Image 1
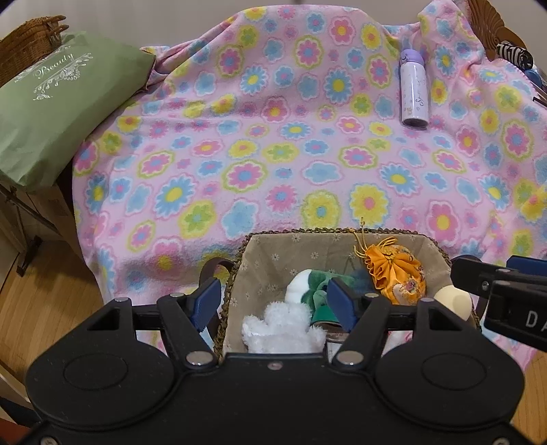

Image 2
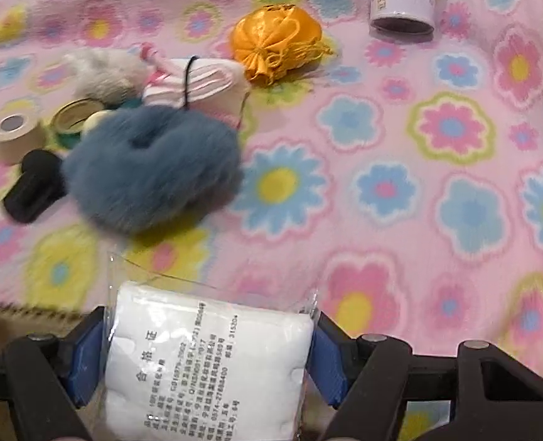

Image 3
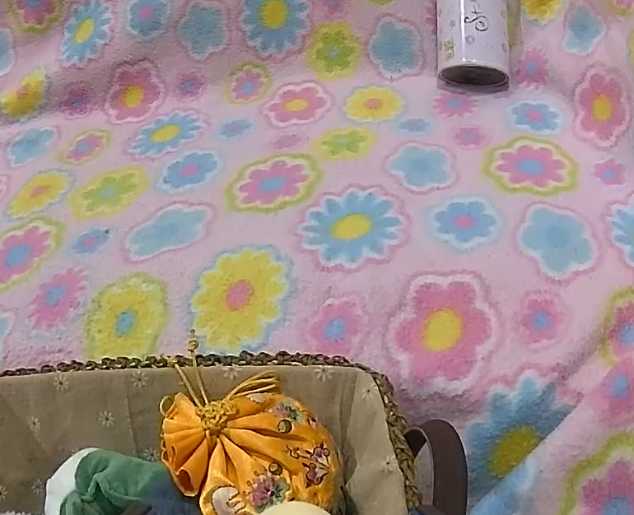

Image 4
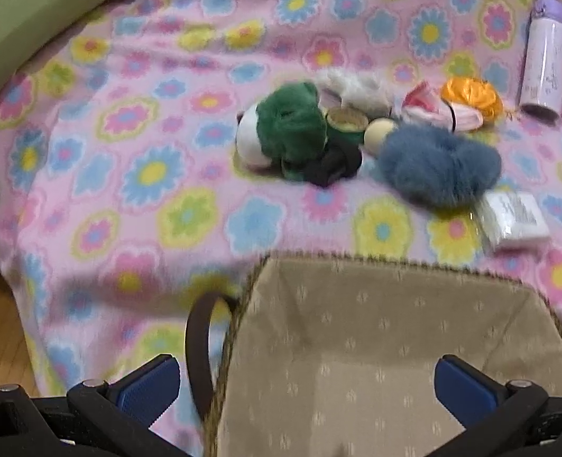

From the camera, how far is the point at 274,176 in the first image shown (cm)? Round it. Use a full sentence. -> The depth of the point at 274,176 in the first image shown is 37 centimetres.
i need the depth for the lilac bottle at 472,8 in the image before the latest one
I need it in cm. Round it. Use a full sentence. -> The estimated depth of the lilac bottle at 472,8 in the image before the latest one from the camera is 49 centimetres.
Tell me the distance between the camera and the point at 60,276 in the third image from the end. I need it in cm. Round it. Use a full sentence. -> The distance between the lens and the point at 60,276 in the third image from the end is 26 centimetres.
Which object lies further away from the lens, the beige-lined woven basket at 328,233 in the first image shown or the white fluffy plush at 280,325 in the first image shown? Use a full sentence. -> Between the beige-lined woven basket at 328,233 in the first image shown and the white fluffy plush at 280,325 in the first image shown, the one lying at greater depth is the beige-lined woven basket.
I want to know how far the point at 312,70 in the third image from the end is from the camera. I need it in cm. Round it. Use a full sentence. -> From the look of it, the point at 312,70 in the third image from the end is 39 centimetres from the camera.
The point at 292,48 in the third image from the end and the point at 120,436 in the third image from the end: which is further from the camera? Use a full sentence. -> Measured from the camera, the farther of the point at 292,48 in the third image from the end and the point at 120,436 in the third image from the end is the point at 292,48 in the third image from the end.
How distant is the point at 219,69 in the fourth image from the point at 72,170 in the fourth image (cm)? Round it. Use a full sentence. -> Taking depth into account, the point at 72,170 in the fourth image and the point at 219,69 in the fourth image are 23 centimetres apart.
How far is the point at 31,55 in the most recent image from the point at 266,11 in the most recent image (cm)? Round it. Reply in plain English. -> Straight-line distance, the point at 31,55 in the most recent image to the point at 266,11 in the most recent image: 32 centimetres.
